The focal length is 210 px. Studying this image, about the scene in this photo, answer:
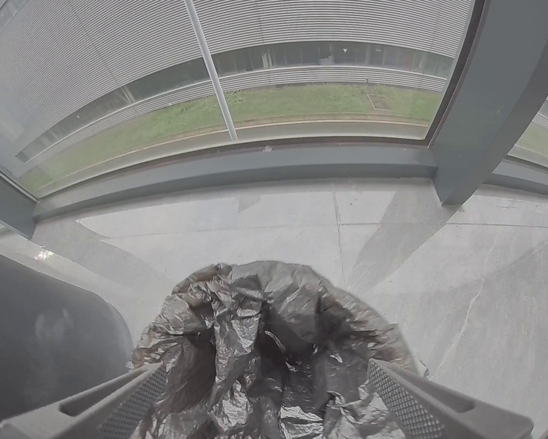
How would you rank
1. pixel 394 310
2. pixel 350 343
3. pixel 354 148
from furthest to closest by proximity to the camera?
pixel 354 148
pixel 394 310
pixel 350 343

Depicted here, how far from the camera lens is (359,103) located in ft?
1.374

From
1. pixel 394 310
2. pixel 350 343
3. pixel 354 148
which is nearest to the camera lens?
pixel 350 343

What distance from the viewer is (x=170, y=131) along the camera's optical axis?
470 millimetres

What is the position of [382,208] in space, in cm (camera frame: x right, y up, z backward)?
(23.6, 2.9, -44.1)

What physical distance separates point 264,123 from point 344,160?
19.3 centimetres

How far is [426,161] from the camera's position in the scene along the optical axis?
44.4 cm

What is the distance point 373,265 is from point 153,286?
1.498 feet

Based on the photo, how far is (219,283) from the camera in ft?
0.485

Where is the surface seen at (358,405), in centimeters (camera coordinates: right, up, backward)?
(6.2, -12.7, -11.0)

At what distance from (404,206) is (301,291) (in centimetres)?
41.1

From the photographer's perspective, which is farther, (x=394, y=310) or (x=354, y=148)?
(x=354, y=148)

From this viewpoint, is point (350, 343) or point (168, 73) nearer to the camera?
point (350, 343)

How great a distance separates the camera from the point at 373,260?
0.389m

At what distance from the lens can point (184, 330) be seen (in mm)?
140

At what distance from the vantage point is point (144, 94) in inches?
15.05

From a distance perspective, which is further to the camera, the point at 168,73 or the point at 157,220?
the point at 157,220

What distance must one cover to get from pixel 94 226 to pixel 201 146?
403 mm

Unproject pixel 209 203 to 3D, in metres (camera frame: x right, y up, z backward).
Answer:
(-0.150, 0.040, -0.493)

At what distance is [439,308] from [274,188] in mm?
427

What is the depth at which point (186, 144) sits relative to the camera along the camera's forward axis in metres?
0.506

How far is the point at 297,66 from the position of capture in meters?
0.364

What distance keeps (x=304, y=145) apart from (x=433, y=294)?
418 mm
